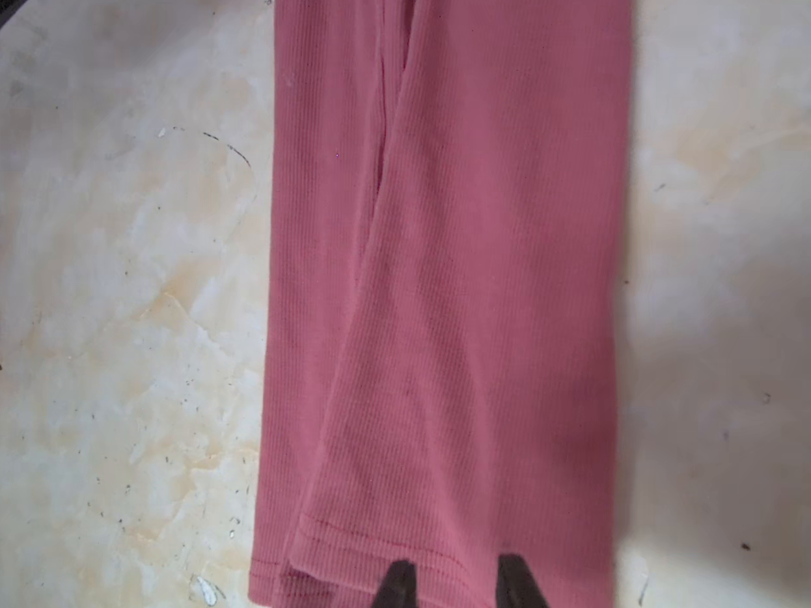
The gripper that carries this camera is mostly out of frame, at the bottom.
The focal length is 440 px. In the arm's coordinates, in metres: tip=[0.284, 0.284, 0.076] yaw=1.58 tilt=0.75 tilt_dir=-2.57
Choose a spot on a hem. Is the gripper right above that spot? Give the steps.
Hem: at (370, 558)
Going straight down, the gripper lands at: (526, 537)
Offset right in the picture ≈ -0.058 m
Offset up in the picture ≈ -0.012 m
Picture right, in the arm's axes = (cos(yaw), sin(yaw)) = (cos(1.58), sin(1.58)) = (-0.009, 1.000)
Picture up, in the arm's axes = (-sin(yaw), cos(yaw)) = (-1.000, -0.009)
Move = offset right · picture right + offset up · picture up = -0.058 · (-0.009, 1.000) + (-0.012) · (-1.000, -0.009) = (0.013, -0.058) m
Target = tip + move = (0.284, 0.284) + (0.013, -0.058) = (0.297, 0.226) m
Length of the move = √(0.013² + (-0.058)²) = 0.059 m
Lined up (within 0.02 m)? 0.059 ≥ 0.02, so no
